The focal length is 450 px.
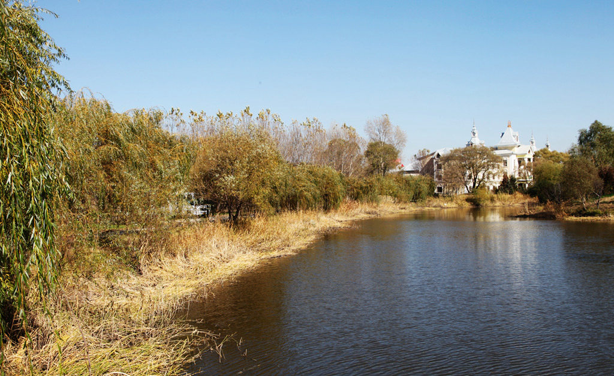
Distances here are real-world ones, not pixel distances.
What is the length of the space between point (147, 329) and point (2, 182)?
4421 millimetres

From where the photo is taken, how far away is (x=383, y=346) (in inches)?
346

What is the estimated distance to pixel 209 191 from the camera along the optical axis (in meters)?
18.8

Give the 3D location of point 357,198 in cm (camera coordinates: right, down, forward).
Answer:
(484, 97, 4272)

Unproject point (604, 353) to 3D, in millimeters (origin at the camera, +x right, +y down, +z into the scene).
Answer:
(5467, 3039, 8219)

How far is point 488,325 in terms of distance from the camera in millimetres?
9852

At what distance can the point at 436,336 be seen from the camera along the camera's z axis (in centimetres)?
930

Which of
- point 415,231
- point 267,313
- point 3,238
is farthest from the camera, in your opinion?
point 415,231

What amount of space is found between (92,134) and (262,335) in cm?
703

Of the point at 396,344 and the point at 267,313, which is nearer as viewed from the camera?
the point at 396,344

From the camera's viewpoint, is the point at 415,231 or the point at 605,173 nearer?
the point at 415,231

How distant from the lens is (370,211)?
42656mm

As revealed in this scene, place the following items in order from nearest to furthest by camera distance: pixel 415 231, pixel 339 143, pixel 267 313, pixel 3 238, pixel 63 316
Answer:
1. pixel 3 238
2. pixel 63 316
3. pixel 267 313
4. pixel 415 231
5. pixel 339 143

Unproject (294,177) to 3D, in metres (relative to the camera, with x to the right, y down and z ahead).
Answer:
(-0.78, -0.65, 28.38)

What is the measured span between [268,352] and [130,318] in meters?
2.98

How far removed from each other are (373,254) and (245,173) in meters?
6.61

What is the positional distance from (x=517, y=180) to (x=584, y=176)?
37.4 meters

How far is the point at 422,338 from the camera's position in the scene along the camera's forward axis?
918cm

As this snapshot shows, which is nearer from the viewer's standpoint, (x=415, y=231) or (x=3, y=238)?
(x=3, y=238)

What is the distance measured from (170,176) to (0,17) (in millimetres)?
7658

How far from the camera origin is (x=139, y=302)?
403 inches

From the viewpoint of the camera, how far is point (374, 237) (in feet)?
84.7

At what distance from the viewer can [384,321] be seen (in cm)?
1024
